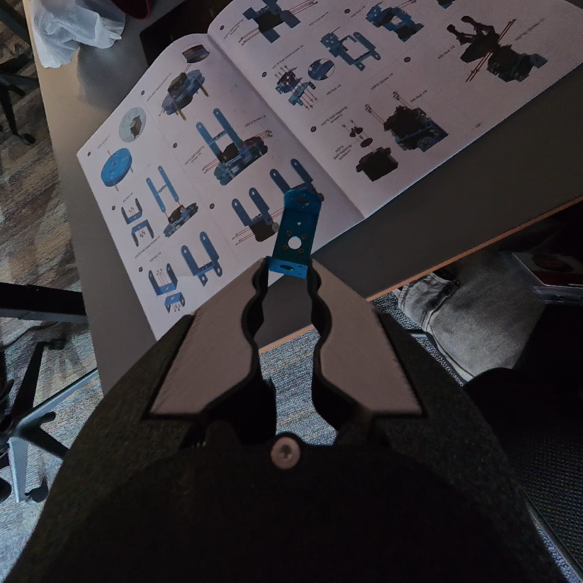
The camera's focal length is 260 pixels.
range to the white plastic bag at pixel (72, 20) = 28 centimeters.
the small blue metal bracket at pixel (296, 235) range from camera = 15 centimeters.
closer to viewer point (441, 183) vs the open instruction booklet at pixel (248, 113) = Point (441, 183).
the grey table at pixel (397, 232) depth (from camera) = 20 centimeters.
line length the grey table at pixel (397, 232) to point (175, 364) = 18 centimeters.
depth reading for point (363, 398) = 7 centimeters.
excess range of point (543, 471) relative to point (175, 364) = 16 centimeters.
